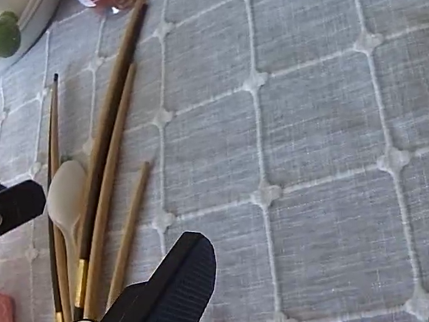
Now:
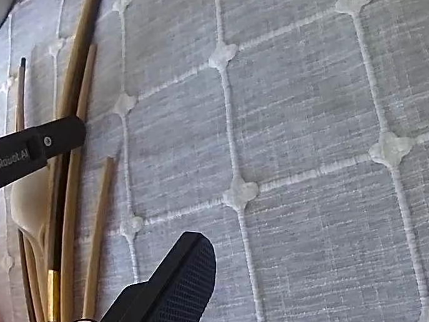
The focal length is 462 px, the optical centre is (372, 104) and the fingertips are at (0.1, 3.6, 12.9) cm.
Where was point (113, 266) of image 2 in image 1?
[142, 256]
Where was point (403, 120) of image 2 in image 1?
[405, 137]
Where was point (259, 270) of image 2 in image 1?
[279, 257]
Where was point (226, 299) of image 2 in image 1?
[248, 282]
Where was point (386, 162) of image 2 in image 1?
[390, 170]
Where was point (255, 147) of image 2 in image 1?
[281, 157]
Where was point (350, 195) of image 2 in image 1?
[359, 196]
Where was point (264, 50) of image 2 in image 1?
[292, 78]
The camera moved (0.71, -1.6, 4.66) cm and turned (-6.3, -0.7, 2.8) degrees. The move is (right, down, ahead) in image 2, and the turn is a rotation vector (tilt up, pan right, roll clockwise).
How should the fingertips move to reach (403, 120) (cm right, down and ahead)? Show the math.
Match in image 1: (405, 137)
Lens distortion: small
With the camera's turn undone = (405, 137) rotated by (6.3, 0.7, -2.8) degrees = (411, 84)
Parallax in y = 84 - 120 = -36 px
Pixels from centre = 84 - 104 = -20 px
Depth = (focal length · move down - pixels from centre · move ahead) / parallax = (462 · (-1.6) - (-20) · 4.66) / (-36) = (-739.2 - (-93.2)) / (-36) = -646 / (-36) = 17.9 cm
Right of the camera = (x - centre x) · depth / focal length = (403 - 372) · 17.9 / 462 = 1.2 cm
Down from the camera = (y - centre y) · depth / focal length = (120 - 104) · 17.9 / 462 = 0.6 cm
Offset = (right, down, depth) - fingertips = (1.2, 0.6, 17.9) - (0.1, 3.6, 12.9) = (1.1, -3.0, 5.0) cm
Between the fingers? no
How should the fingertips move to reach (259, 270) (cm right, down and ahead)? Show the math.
Match in image 1: (279, 257)
Lens distortion: large, but it mostly cancels out here
With the camera's turn undone = (279, 257) rotated by (6.3, 0.7, -2.8) degrees = (294, 206)
Parallax in y = 206 - 270 = -64 px
Pixels from centre = 206 - 104 = 102 px
Depth = (focal length · move down - pixels from centre · move ahead) / parallax = (462 · (-1.6) - 102 · 4.66) / (-64) = (-739.2 - 475.32) / (-64) = -1214.52 / (-64) = 19.0 cm
Right of the camera ≈ -4.9 cm
Down from the camera ≈ 7.3 cm
Offset = (right, down, depth) - fingertips = (-4.9, 7.3, 19.0) - (0.1, 3.6, 12.9) = (-5.0, 3.7, 6.1) cm
Between the fingers? no
